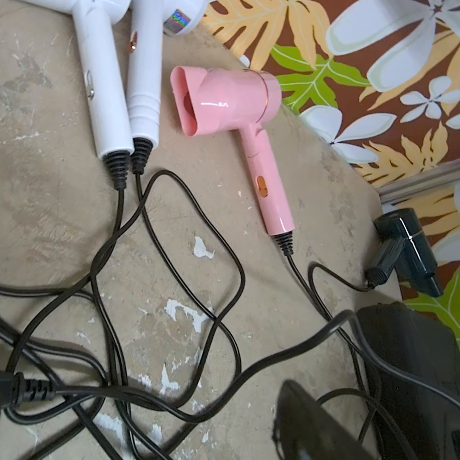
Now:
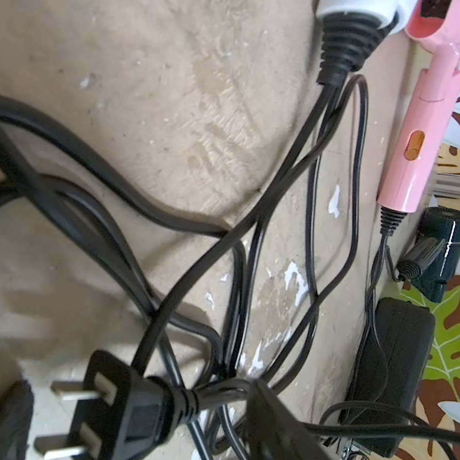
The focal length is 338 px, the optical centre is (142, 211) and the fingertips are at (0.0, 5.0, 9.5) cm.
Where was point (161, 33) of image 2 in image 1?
out of view
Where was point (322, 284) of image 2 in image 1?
[220, 309]
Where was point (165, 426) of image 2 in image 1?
[19, 393]
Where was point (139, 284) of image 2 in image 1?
[7, 331]
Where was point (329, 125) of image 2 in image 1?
[138, 207]
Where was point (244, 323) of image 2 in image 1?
[122, 348]
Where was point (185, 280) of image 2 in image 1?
[33, 320]
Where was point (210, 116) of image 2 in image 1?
[35, 234]
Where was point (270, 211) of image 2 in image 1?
[104, 269]
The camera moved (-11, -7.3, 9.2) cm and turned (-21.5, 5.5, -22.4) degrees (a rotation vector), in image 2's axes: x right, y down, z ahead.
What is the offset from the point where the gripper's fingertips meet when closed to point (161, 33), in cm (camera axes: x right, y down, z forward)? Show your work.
Same point in image 1: out of view, so can't triangulate
Depth by eye: about 10.4 cm
Right of the camera: about 0.6 cm
Down from the camera: about -5.1 cm
Offset = (right, down, depth) - fingertips = (0.6, -5.1, 10.4) - (0.0, 5.0, 9.5) = (0.6, -10.1, 0.9) cm
Between the fingers? no
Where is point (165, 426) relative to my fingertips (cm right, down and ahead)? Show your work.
Same point in image 1: (19, 393)
Lens distortion: small
Corrected for the turn = (19, 393) rotated by (21.5, -5.5, 22.4) degrees = (-40, 197)
Disparity in y = 197 - 426 = -229 px
Pixels from centre = 197 - 211 = -14 px
Depth = (focal length * move down - pixels from centre * move ahead) / disparity = (338 * (-7.3) - (-14) * 9.2) / (-229) = (-2467.4 - (-128.8)) / (-229) = -2338.6 / (-229) = 10.2 cm
Right of the camera: about 0.7 cm
Down from the camera: about 6.1 cm
Offset = (right, down, depth) - fingertips = (0.7, 6.1, 10.2) - (0.0, 5.0, 9.5) = (0.7, 1.1, 0.7) cm
Between the fingers? maybe
